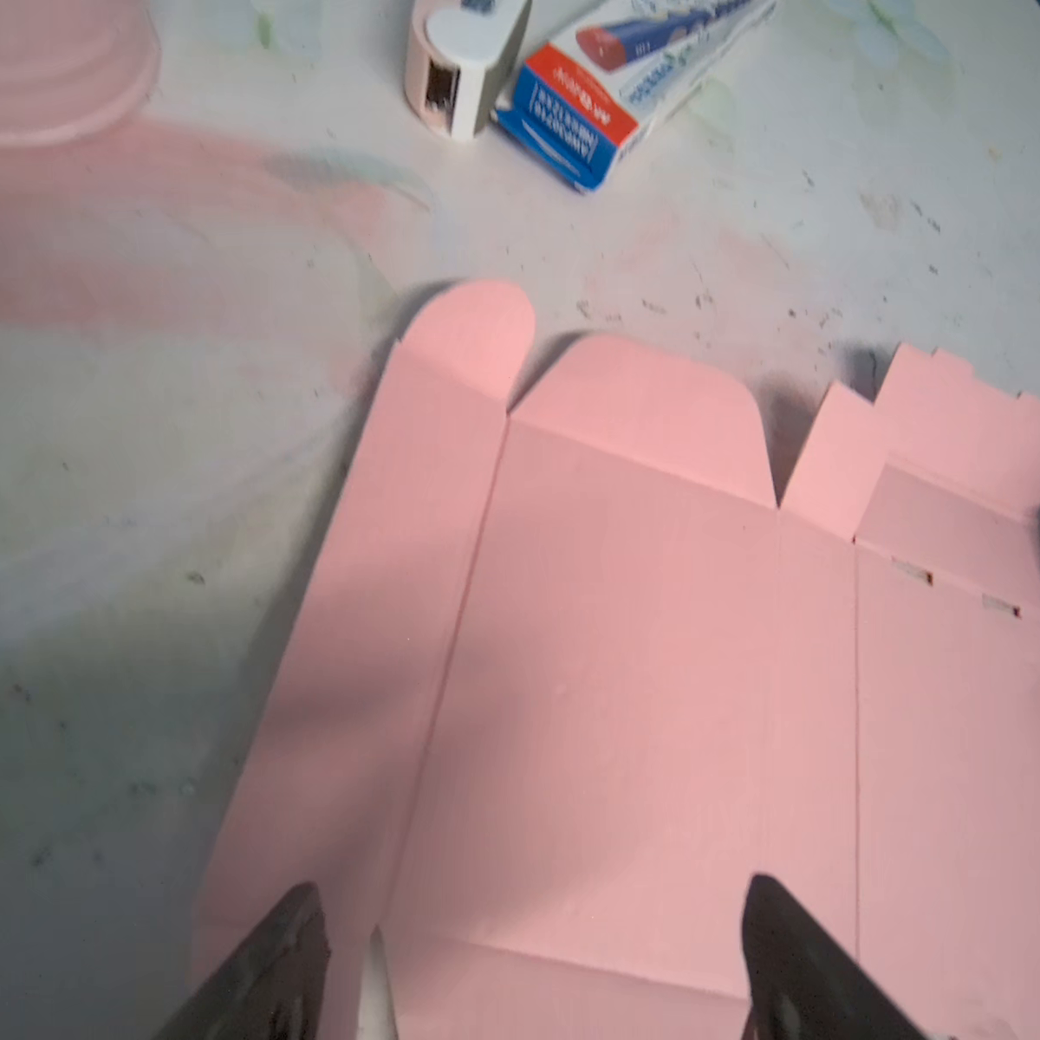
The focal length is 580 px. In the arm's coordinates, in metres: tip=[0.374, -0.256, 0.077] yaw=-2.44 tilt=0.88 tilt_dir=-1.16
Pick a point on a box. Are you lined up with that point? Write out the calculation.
Box: pixel (607, 81)
Going straight down, the gripper lands at: (445, 871)
Gap right in the image: about 0.049 m
Gap up in the image: about 0.272 m
Image right, in the arm's axes = (cos(yaw), sin(yaw)) = (cos(-2.44), sin(-2.44)) = (-0.764, -0.645)
Image up, in the arm's axes = (-sin(yaw), cos(yaw)) = (0.645, -0.764)
Move = gap right * image right + gap up * image up = 0.049 * (-0.764, -0.645) + 0.272 * (0.645, -0.764) = (0.138, -0.239) m
Goal = tip + move = (0.374, -0.256) + (0.138, -0.239) = (0.512, -0.495) m
Distance to move = sqrt(0.138^2 + (-0.239)^2) = 0.276 m
Lined up (within 0.02 m)? 0.276 >= 0.02, so no
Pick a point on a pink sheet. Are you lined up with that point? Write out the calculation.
Pink sheet: pixel (665, 687)
Going straight down, the gripper lands at: (445, 871)
Gap right in the image: about 0.067 m
Gap up in the image: about 0.047 m
Image right, in the arm's axes = (cos(yaw), sin(yaw)) = (cos(-2.44), sin(-2.44)) = (-0.764, -0.645)
Image up, in the arm's axes = (-sin(yaw), cos(yaw)) = (0.645, -0.764)
Move = gap right * image right + gap up * image up = 0.067 * (-0.764, -0.645) + 0.047 * (0.645, -0.764) = (-0.021, -0.079) m
Goal = tip + move = (0.374, -0.256) + (-0.021, -0.079) = (0.353, -0.335) m
Distance to move = sqrt((-0.021)^2 + (-0.079)^2) = 0.082 m
Lined up (within 0.02 m)? 0.082 >= 0.02, so no
